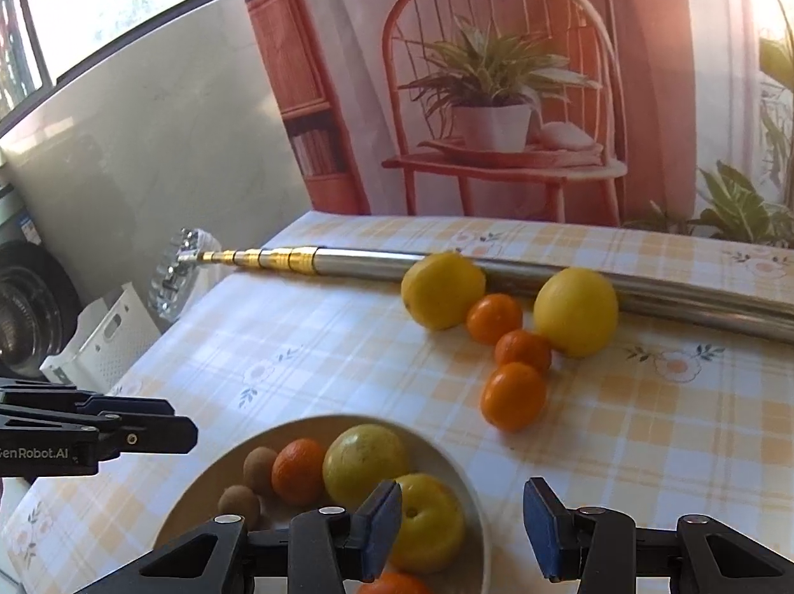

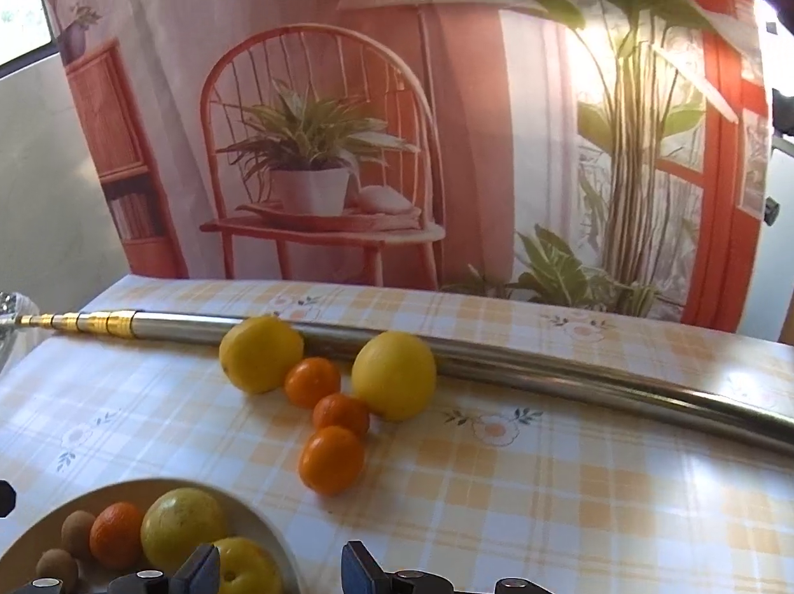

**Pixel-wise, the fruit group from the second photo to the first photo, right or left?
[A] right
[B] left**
[A] right

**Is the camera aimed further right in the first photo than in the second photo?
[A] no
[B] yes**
[A] no

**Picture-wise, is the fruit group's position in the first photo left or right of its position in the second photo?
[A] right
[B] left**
[A] right

